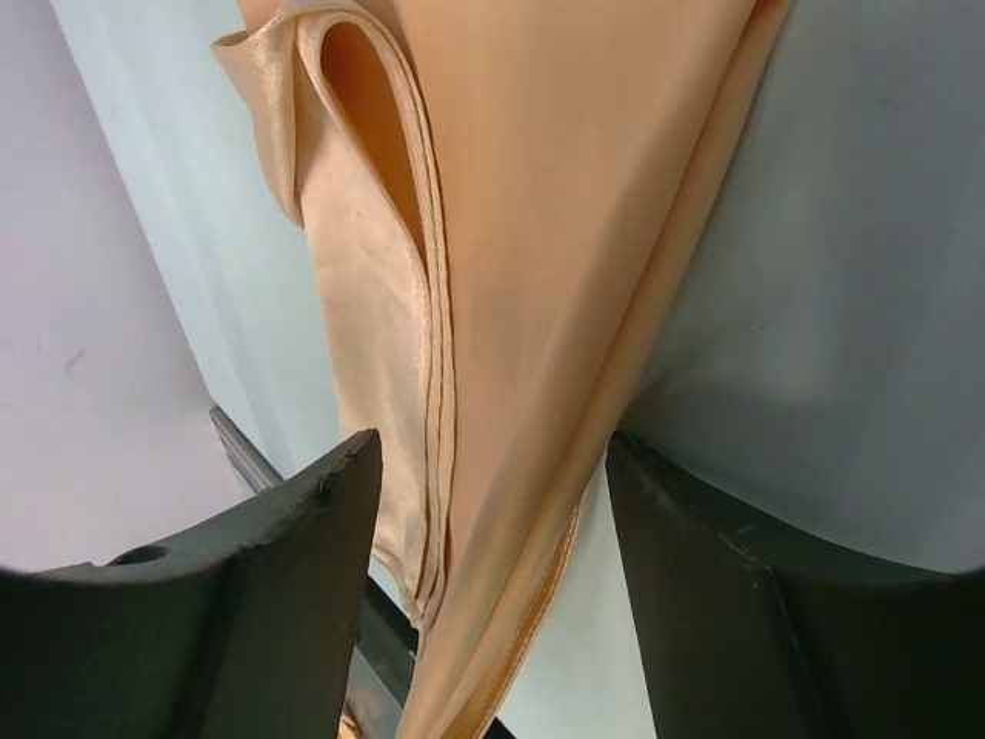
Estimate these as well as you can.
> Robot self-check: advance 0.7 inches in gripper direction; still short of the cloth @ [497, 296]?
Yes.
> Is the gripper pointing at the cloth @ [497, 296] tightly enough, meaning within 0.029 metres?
Yes.
